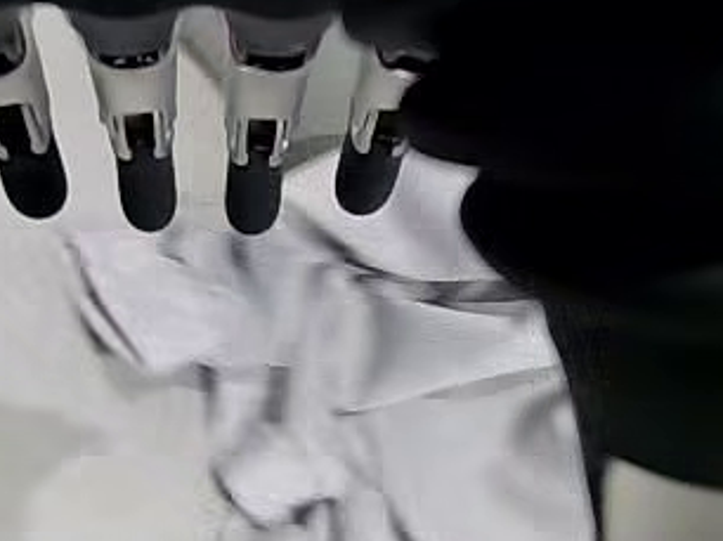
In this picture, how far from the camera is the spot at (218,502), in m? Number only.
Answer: 0.465
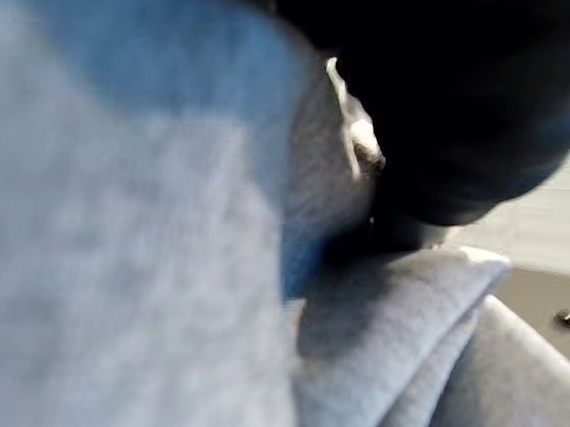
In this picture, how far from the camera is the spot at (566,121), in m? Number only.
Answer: 0.061
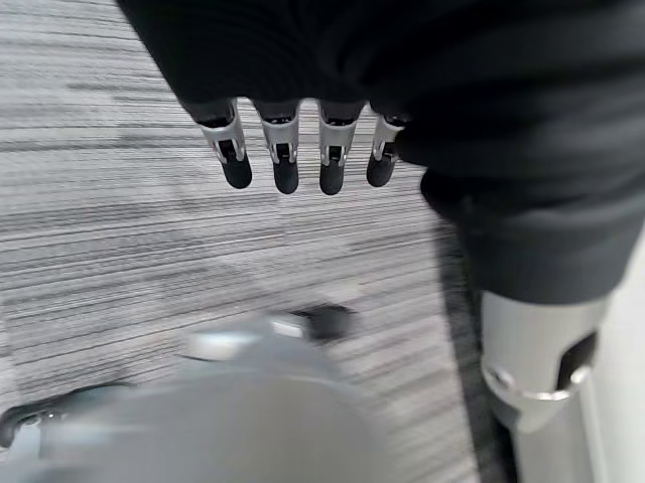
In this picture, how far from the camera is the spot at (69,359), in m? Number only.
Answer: 0.568
